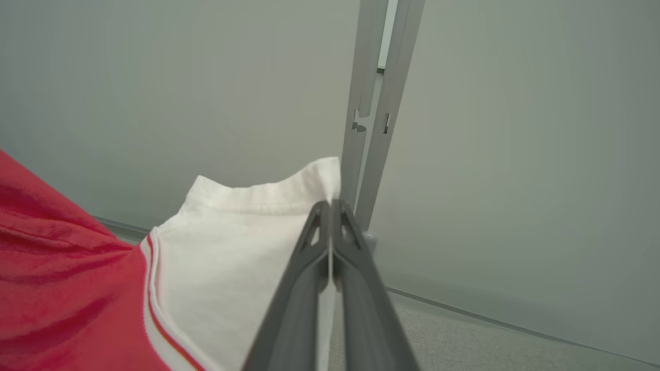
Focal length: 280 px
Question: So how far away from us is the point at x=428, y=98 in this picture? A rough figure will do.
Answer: 42 cm

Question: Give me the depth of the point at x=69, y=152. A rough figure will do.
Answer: 62 cm

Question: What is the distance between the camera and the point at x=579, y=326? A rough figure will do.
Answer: 57 cm

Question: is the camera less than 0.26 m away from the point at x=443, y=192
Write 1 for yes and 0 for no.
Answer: 0

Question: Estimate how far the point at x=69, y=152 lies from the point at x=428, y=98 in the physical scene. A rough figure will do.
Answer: 80 cm

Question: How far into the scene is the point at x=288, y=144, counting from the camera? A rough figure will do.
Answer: 51 cm

